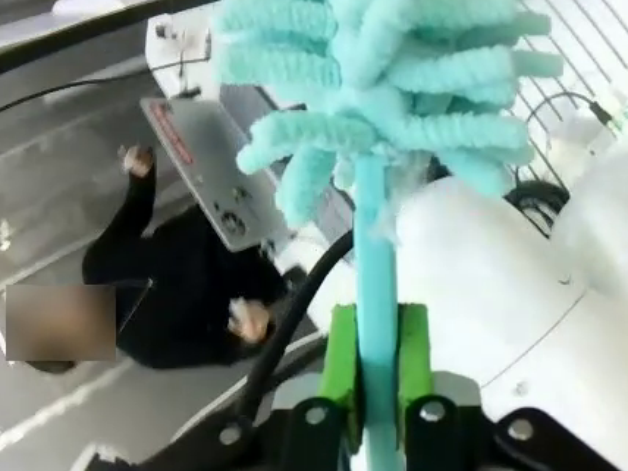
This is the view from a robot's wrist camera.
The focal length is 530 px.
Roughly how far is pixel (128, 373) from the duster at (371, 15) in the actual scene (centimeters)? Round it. 255cm.
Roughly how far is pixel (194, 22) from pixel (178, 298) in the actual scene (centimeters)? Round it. 87cm.
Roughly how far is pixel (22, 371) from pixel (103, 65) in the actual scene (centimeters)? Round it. 175cm.
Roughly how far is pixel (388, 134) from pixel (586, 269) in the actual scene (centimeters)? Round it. 29cm.
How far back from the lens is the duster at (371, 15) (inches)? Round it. 4in.
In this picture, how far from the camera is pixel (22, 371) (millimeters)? 2201mm.
